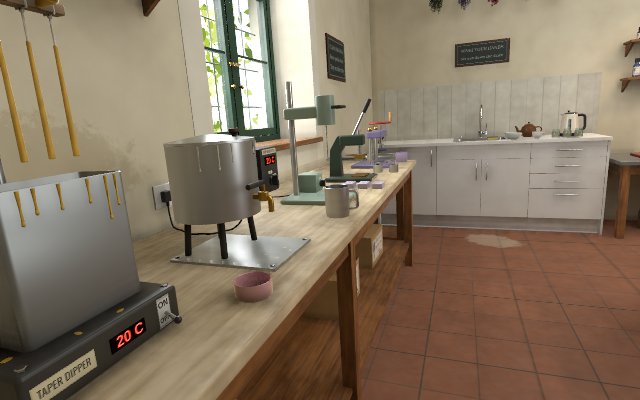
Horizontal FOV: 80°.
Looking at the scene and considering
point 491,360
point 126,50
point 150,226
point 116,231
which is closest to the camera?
point 116,231

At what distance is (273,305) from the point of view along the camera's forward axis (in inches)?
29.55

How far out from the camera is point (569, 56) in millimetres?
3795

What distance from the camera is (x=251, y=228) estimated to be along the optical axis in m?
1.138

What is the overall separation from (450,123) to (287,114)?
3172mm

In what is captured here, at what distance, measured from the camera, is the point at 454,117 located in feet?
14.023

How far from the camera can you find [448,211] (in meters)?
3.959

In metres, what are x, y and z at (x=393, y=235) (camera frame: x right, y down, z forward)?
(0.633, 0.306, 3.264)

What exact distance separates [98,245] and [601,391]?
2009 mm

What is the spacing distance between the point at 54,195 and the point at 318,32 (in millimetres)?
2627

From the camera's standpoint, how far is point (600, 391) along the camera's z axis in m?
1.625

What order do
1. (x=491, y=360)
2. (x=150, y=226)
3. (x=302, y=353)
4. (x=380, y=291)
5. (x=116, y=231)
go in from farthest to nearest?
1. (x=380, y=291)
2. (x=491, y=360)
3. (x=302, y=353)
4. (x=150, y=226)
5. (x=116, y=231)

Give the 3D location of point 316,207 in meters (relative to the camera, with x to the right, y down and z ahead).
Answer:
(-0.014, 0.031, 1.566)

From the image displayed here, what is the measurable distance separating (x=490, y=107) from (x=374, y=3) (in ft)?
5.747

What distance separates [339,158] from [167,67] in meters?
1.060

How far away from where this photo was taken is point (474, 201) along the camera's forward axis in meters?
3.850

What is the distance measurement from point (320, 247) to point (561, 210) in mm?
3411

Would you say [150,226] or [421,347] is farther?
[421,347]

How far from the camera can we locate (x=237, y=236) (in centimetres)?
120.2

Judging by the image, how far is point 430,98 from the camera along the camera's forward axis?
169.97 inches

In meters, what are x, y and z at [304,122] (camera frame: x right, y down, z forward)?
(-0.114, -0.570, 2.787)

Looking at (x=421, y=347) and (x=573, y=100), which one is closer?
(x=421, y=347)

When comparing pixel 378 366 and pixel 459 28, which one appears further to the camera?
pixel 459 28
